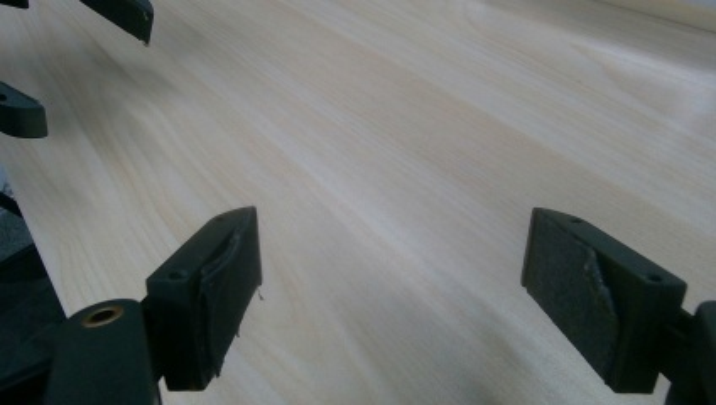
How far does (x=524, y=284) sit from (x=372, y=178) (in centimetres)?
8.0

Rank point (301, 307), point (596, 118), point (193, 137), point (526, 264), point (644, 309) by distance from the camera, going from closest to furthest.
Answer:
point (644, 309), point (526, 264), point (301, 307), point (596, 118), point (193, 137)

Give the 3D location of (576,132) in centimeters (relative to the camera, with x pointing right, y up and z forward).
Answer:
(9.7, 3.1, 16.0)

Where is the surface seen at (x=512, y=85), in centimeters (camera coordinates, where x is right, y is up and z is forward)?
(7.7, 5.8, 18.0)

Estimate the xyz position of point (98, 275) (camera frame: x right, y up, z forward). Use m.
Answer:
(-0.106, -0.030, 0.150)

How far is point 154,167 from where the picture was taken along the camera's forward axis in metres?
0.179

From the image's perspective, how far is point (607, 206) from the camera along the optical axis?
140 mm

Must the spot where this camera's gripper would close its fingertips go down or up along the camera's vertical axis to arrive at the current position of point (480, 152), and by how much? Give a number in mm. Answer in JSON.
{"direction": "up", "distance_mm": 31}

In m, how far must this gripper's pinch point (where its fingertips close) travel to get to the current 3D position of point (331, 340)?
0.045

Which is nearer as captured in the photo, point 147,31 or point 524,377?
point 524,377

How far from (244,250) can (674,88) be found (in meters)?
0.200

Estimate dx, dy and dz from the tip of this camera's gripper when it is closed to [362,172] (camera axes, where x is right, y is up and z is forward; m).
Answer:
(-0.006, 0.022, 0.049)

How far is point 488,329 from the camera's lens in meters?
0.121

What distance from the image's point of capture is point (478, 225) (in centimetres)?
14.2

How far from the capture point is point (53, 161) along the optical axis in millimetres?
189

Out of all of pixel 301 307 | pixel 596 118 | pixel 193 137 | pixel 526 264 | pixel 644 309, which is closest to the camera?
pixel 644 309

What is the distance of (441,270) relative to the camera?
13.4 cm

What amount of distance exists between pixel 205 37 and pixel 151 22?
0.039 m

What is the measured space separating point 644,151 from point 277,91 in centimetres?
17.4

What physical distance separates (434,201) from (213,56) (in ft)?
0.544

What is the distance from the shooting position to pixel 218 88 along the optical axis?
0.675 ft

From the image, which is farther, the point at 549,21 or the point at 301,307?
the point at 549,21

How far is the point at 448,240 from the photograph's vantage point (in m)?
0.140

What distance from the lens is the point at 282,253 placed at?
0.480 feet

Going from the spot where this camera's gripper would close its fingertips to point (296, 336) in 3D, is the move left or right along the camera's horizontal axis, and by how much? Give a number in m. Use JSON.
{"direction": "left", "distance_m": 0.030}

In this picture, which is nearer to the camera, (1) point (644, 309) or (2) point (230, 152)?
(1) point (644, 309)

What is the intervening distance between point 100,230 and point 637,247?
21.8 centimetres
